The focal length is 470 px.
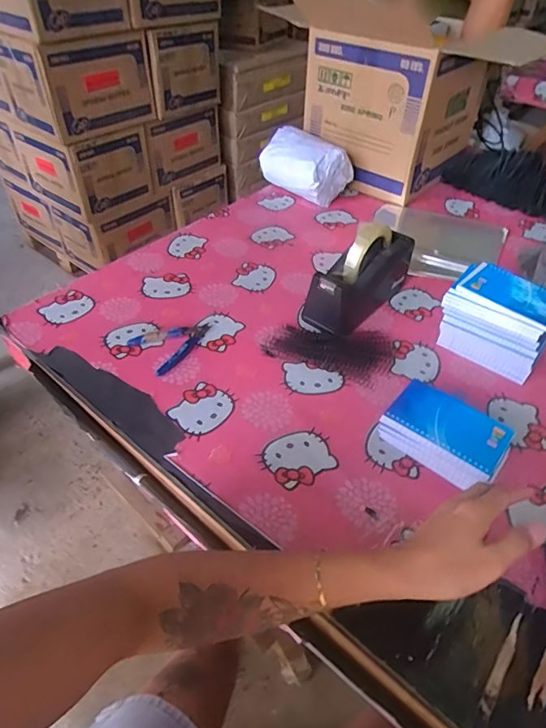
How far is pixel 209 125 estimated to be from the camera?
2269 millimetres

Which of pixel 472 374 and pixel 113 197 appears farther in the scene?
pixel 113 197

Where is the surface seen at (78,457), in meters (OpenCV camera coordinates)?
(-0.679, 0.324, 1.629)

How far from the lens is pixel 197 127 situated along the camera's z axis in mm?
2228

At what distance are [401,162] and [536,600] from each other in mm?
863

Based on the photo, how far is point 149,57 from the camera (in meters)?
1.901

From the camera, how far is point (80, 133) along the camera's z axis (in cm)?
180.7

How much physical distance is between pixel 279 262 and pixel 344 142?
378 mm

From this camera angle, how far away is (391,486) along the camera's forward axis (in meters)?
0.548

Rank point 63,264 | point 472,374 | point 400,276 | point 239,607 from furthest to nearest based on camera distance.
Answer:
1. point 63,264
2. point 400,276
3. point 472,374
4. point 239,607

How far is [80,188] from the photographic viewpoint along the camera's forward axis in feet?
6.257

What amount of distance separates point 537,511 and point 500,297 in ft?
0.932

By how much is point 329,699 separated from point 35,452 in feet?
3.934

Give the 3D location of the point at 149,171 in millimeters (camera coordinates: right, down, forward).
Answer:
(-570, -884, 2150)

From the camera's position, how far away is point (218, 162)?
2.436 m

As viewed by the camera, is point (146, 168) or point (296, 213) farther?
point (146, 168)

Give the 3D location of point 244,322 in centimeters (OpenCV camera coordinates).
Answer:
(-4.6, -6.7, 75.9)

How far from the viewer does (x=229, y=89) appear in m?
2.293

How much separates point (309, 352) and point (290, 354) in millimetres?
28

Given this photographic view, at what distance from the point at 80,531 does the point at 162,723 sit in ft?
3.243

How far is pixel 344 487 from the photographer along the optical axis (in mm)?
545

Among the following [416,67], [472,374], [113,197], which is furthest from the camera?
[113,197]

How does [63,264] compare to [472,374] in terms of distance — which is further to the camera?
[63,264]
